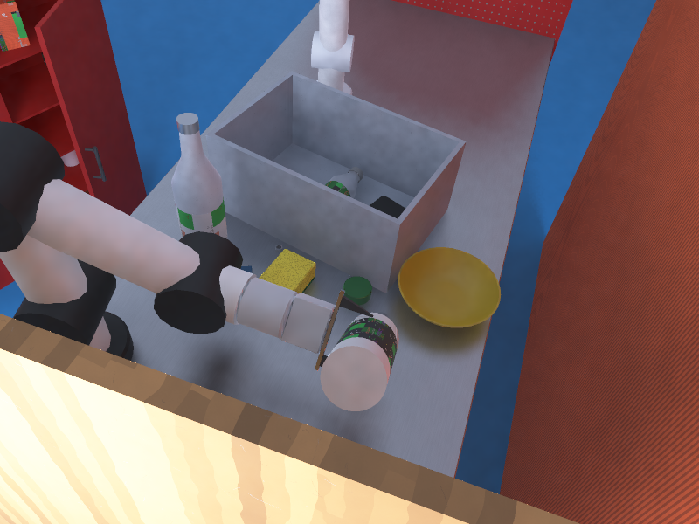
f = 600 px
spatial distance the bowl at 449,287 to the bottle at 197,184: 18 inches
the bowl at 449,287 vs the bottle at 197,184 closest: The bottle
Euclidean distance the cylinder at 357,289 to the spot at 509,273: 51 inches
the cylinder at 357,289 distance from viewpoint: 40 inches
Euclidean the spot at 321,308–the spot at 552,151: 86 inches
estimated depth of the spot at 404,89: 58 inches
